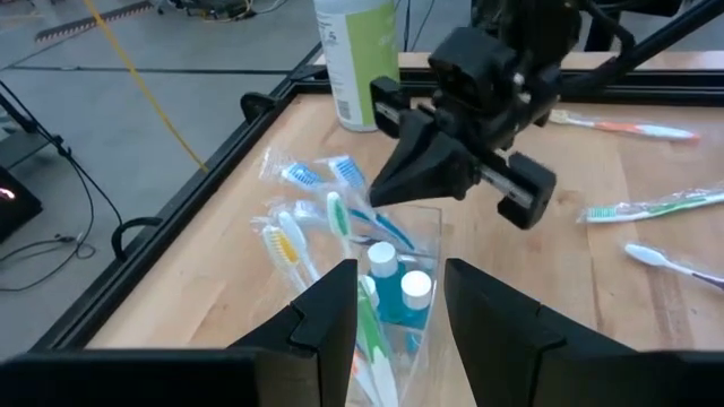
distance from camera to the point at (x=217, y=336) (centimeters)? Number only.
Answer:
37.4
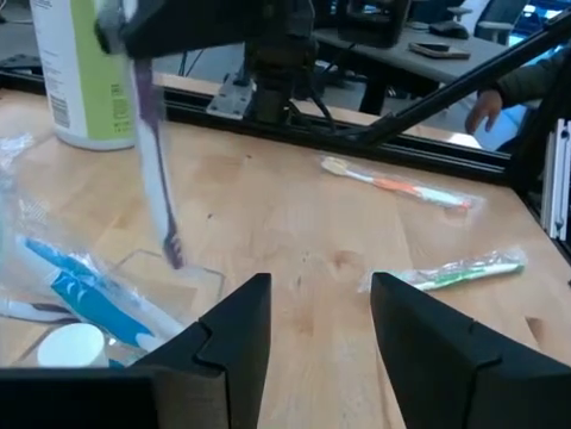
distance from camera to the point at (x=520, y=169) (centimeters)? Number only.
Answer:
52.4
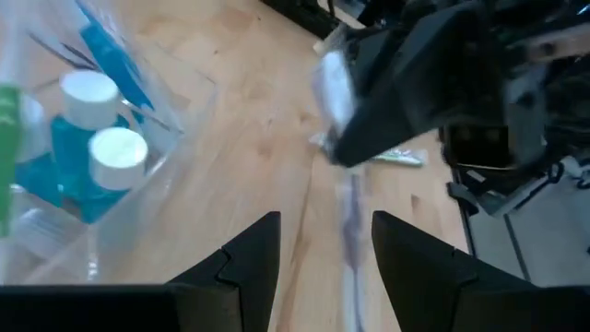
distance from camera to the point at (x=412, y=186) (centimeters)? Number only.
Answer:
39.3
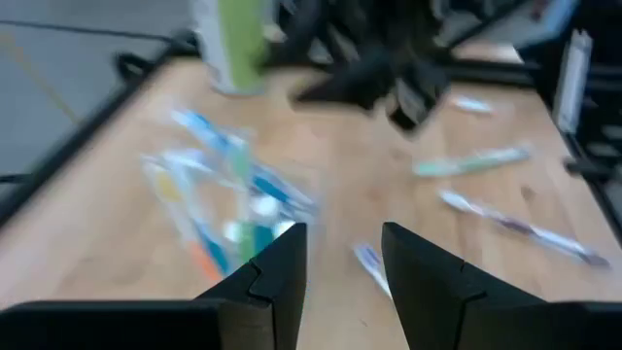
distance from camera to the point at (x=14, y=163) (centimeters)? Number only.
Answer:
160.9
